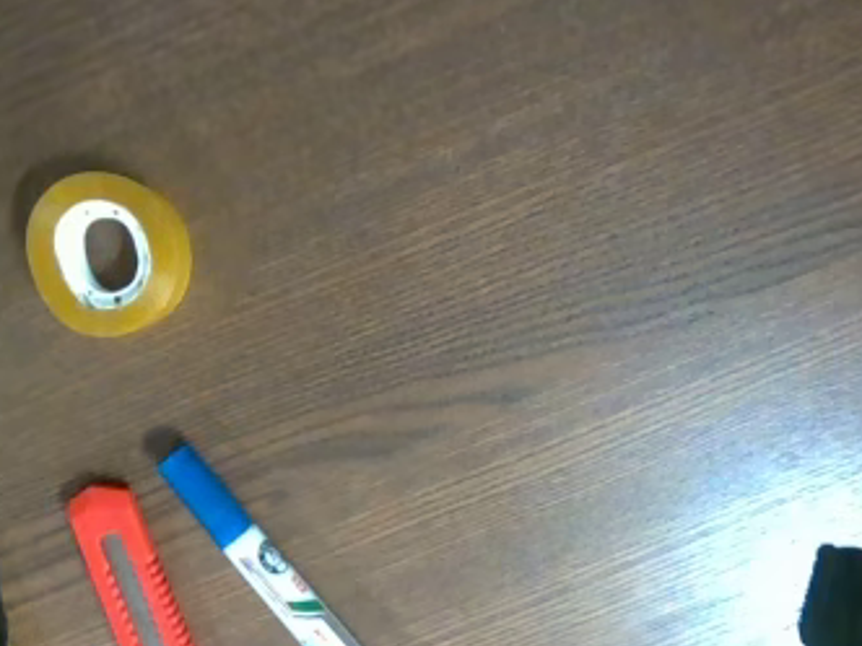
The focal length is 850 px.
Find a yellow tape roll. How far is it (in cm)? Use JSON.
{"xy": [92, 198], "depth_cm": 29.0}
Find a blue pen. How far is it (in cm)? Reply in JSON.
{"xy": [310, 621], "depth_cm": 30.2}
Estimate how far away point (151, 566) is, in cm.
30.5
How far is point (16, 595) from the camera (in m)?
0.313
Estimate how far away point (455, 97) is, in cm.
30.9
